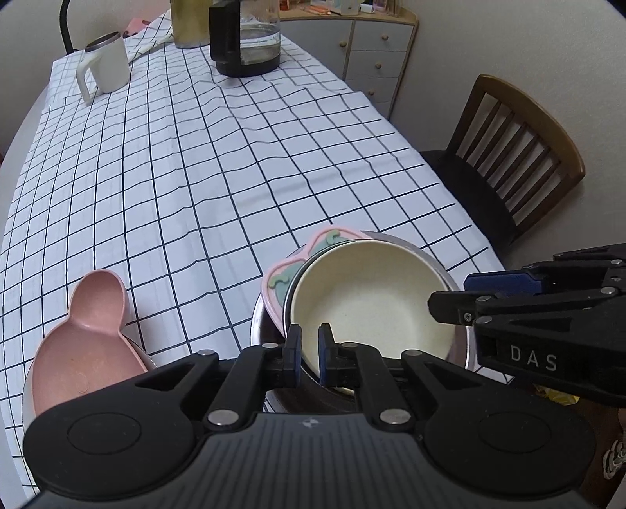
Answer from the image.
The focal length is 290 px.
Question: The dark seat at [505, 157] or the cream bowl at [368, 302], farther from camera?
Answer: My answer is the dark seat.

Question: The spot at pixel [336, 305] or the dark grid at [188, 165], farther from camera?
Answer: My answer is the dark grid at [188, 165].

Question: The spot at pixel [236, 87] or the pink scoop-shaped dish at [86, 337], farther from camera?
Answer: My answer is the spot at pixel [236, 87].

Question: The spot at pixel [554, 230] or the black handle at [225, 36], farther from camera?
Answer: My answer is the spot at pixel [554, 230].

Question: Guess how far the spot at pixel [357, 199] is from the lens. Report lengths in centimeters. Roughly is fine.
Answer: Somewhere near 35 centimeters.

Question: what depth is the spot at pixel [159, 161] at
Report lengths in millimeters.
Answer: Approximately 362 millimeters.

